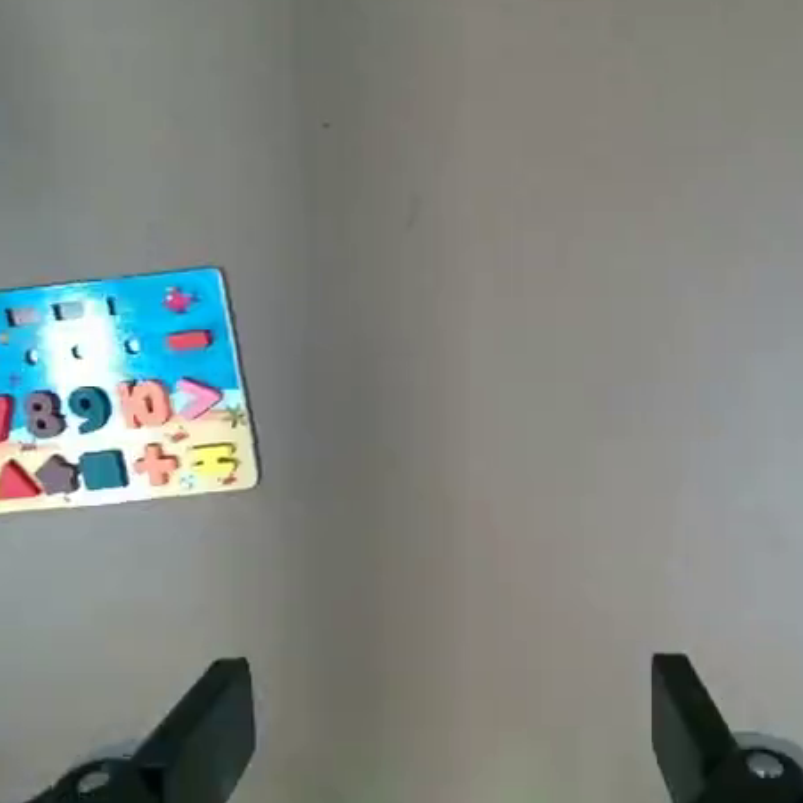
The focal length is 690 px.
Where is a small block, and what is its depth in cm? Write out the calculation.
Location: (104, 467)
Edge pixels: (82, 473), (126, 467)
Apparent span = sqrt((126 - 82)^2 + (473 - 467)^2) = 44 px
Real span ≈ 3.8 cm
Distance = focal length * real span / apparent span = 690 * 3.8 / 44 = 59.6 cm
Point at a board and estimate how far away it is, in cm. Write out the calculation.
Location: (84, 392)
Edge pixels: (68, 284), (92, 504)
Apparent span = sqrt((92 - 68)^2 + (504 - 284)^2) = 221 px
Real span ≈ 17.9 cm
Distance = focal length * real span / apparent span = 690 * 17.9 / 221 = 55.9 cm
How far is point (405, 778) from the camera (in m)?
0.620
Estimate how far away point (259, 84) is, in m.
0.506
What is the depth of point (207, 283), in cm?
53.1
